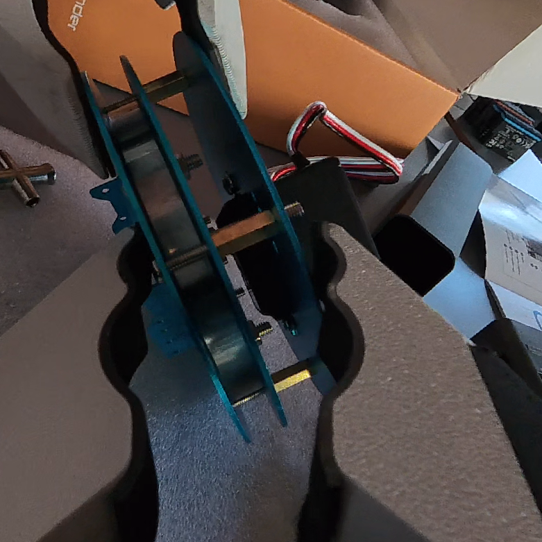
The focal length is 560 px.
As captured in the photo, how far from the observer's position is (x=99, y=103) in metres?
0.139

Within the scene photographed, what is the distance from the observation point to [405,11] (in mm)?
449

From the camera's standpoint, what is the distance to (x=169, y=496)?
0.558 feet

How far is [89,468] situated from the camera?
0.071 m

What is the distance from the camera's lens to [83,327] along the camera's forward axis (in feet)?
0.314

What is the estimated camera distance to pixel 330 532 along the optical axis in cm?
7.6

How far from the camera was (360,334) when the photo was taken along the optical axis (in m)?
0.096

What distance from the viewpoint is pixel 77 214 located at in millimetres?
231
